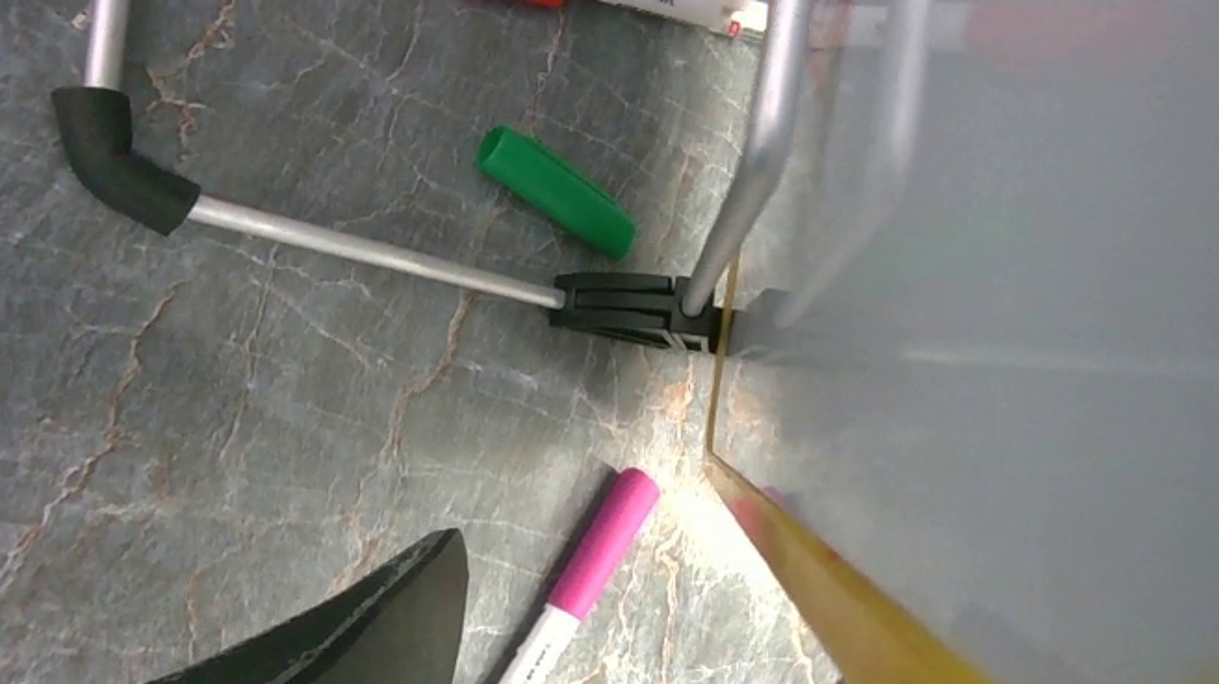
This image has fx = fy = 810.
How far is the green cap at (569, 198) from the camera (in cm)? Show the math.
Real span ~ 4.4 cm
Opposite edges: (484, 138), (631, 242)
Apparent span = sqrt((631 - 484)**2 + (242 - 138)**2) = 180 px
Distance from the camera = focal length * real span / apparent span = 810 * 4.4 / 180 = 19.8 cm
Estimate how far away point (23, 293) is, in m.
0.134
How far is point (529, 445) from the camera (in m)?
0.203
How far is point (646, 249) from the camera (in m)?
0.218
